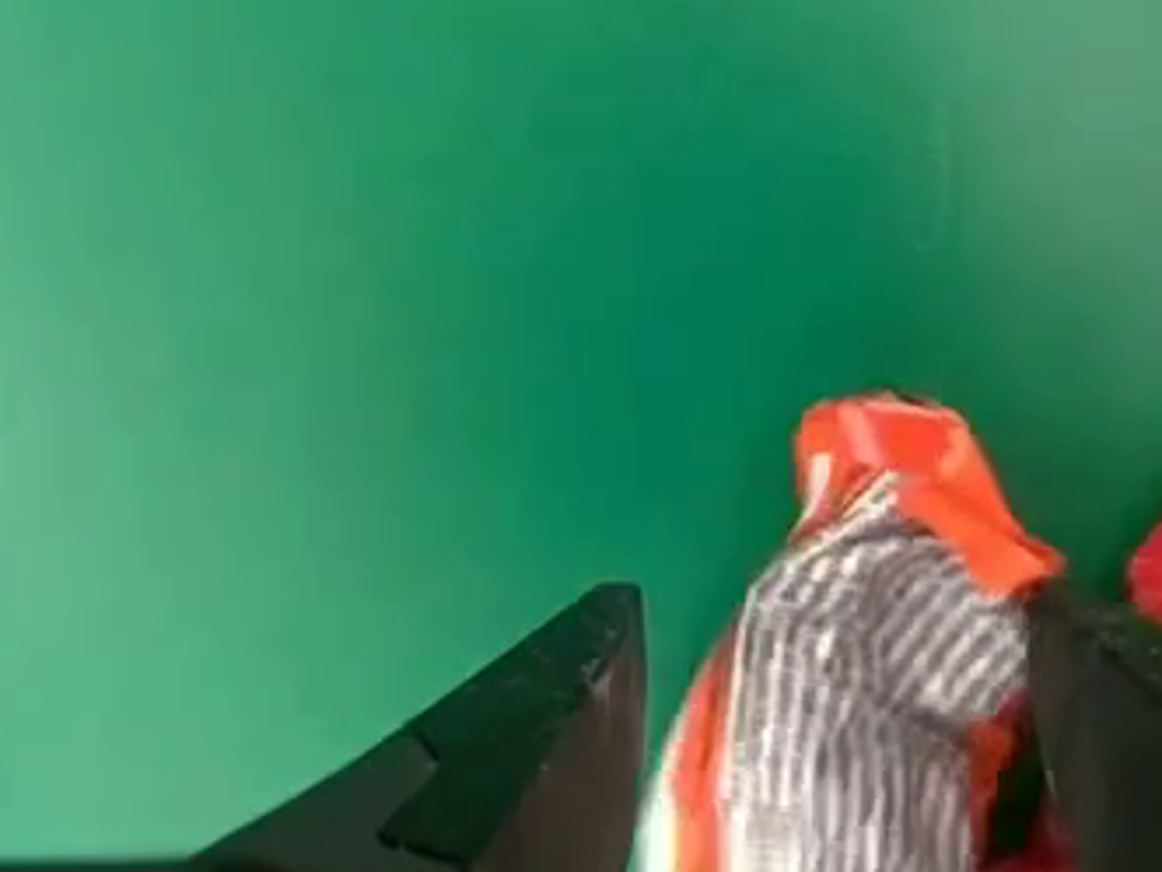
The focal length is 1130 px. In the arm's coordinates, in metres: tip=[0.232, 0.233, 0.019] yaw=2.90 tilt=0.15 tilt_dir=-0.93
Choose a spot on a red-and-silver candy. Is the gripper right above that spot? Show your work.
Red-and-silver candy: pixel (852, 691)
Spot straight below the gripper: (849, 629)
Offset right in the image ≈ 0.000 m
Offset up in the image ≈ -0.006 m
Image right, in the arm's axes = (cos(yaw), sin(yaw)) = (cos(2.90), sin(2.90)) = (-0.971, 0.239)
Image up, in the arm's axes = (-sin(yaw), cos(yaw)) = (-0.239, -0.971)
Move = offset right × image right + offset up × image up = 0.000 × (-0.971, 0.239) + (-0.006) × (-0.239, -0.971) = (0.001, 0.006) m
New position = tip + move = (0.232, 0.233) + (0.001, 0.006) = (0.233, 0.239) m
Distance to move = √(0.001² + 0.006²) = 0.006 m
Lined up (within 0.02 m)? 0.006 < 0.02, so yes
